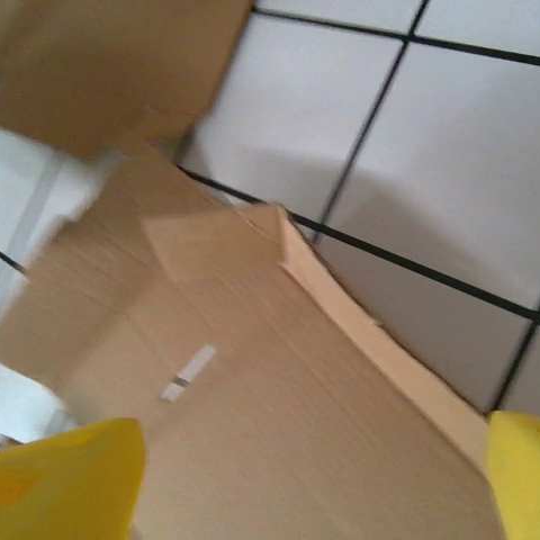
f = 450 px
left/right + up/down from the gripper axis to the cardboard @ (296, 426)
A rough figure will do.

You'd move 1 cm to the left and 8 cm down.

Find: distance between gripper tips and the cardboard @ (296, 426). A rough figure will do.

I estimate 11 cm.

